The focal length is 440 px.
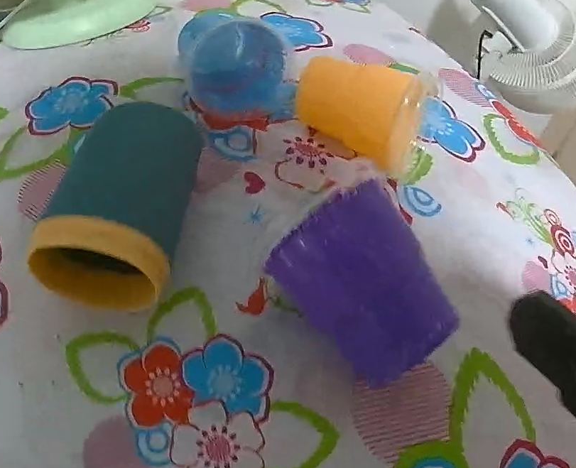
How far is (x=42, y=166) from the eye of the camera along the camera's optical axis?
10.27 inches

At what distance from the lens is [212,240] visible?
0.237m

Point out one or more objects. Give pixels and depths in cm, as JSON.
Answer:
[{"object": "blue cup", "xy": [234, 53], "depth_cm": 28.4}, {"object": "purple cup", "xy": [363, 284], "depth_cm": 16.7}, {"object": "dark teal cup", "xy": [113, 207], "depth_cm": 17.4}, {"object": "orange cup", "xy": [363, 107], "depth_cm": 25.5}]

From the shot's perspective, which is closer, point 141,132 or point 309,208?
point 141,132

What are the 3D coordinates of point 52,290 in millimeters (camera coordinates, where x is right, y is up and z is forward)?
(-114, -23, 190)

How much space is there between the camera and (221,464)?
16.5 centimetres

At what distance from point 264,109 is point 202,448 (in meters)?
0.238

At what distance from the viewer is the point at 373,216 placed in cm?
17.0

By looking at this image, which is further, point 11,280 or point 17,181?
point 17,181

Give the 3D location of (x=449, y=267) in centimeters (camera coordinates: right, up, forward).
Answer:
(9.8, -1.5, 25.3)

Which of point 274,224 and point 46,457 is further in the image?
point 274,224

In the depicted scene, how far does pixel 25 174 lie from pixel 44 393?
0.159 meters

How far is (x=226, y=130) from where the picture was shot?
0.295 metres

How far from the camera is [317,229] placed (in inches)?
6.57

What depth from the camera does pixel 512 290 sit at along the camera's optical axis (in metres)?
0.253

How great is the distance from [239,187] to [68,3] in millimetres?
329

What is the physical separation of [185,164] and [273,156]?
0.252 feet

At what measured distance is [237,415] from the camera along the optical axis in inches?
7.10
